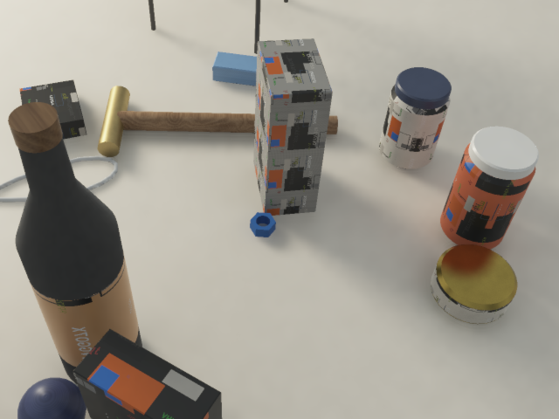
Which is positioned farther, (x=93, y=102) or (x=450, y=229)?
(x=93, y=102)

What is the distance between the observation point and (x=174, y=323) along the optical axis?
664mm

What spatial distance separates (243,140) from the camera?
33.54 inches

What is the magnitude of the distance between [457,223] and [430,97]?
148mm

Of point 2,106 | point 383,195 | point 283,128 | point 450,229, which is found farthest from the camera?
point 2,106

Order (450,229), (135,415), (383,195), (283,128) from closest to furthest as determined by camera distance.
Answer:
(135,415) < (283,128) < (450,229) < (383,195)

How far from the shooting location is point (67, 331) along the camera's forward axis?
0.535 m

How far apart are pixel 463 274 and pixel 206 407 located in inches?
14.12

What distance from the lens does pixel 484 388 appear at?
0.634 m

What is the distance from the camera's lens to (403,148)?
80.2cm

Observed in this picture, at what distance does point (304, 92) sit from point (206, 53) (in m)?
0.380

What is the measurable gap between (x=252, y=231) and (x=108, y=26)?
1.528 feet

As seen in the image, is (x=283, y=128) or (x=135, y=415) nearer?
(x=135, y=415)

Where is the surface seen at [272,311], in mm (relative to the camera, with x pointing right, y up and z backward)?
(-8, -106, -680)

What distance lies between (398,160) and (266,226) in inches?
7.86

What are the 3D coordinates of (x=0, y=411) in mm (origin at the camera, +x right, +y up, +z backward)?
(-254, -184, -593)

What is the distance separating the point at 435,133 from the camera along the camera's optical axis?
0.788 metres

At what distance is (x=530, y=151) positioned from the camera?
0.670 m

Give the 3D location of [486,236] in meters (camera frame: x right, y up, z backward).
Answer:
(0.230, -0.031, -0.723)

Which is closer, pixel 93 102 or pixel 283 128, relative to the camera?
pixel 283 128

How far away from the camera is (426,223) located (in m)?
0.773

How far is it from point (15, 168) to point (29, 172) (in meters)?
0.397

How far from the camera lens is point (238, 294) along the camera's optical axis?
0.691 meters
